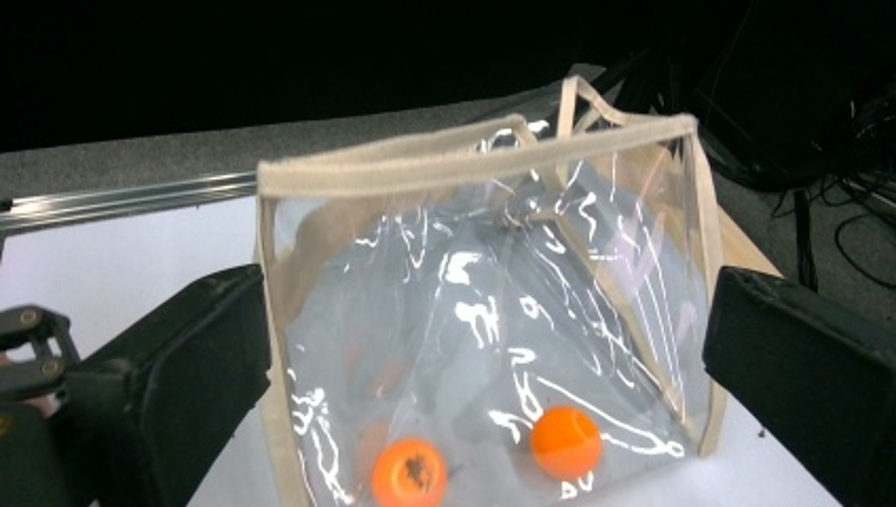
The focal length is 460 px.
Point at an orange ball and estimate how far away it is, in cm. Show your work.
Position in the image: (565, 440)
Edge pixels: (540, 418), (590, 467)
Apparent size = √((590 - 540)² + (467 - 418)²) = 70 px
True size ≈ 4.0 cm
Depth = focal length · true size / apparent size = 460 · 4.0 / 70 = 26.3 cm
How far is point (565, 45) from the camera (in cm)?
134.2
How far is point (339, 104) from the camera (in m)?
1.287
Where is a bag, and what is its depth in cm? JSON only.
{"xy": [489, 258], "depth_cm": 36.7}
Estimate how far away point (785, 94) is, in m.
1.279
